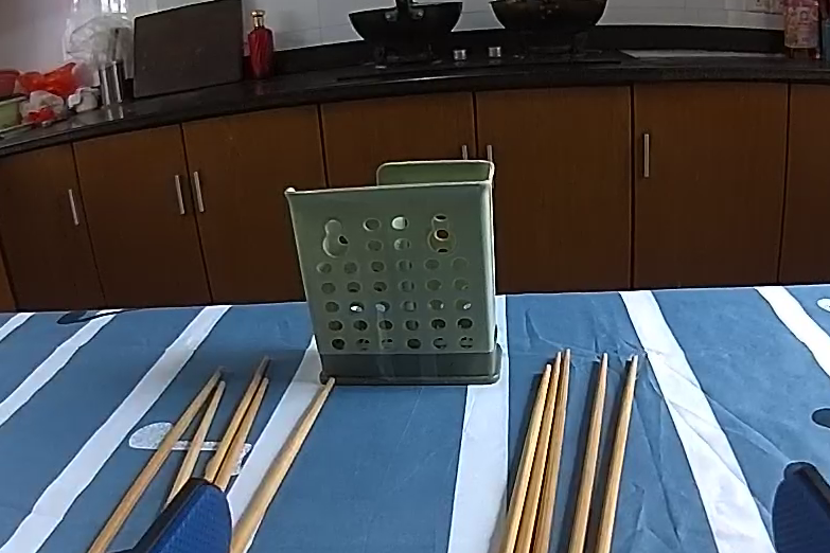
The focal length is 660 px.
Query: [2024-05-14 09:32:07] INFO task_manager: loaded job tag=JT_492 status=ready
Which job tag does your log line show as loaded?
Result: JT_492
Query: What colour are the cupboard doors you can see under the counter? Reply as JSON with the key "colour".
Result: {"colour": "brown"}
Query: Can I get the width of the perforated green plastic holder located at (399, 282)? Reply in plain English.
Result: It's about 12.7 cm across.
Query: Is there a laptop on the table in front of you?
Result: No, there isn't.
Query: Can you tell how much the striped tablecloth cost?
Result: No, I can't tell its price.
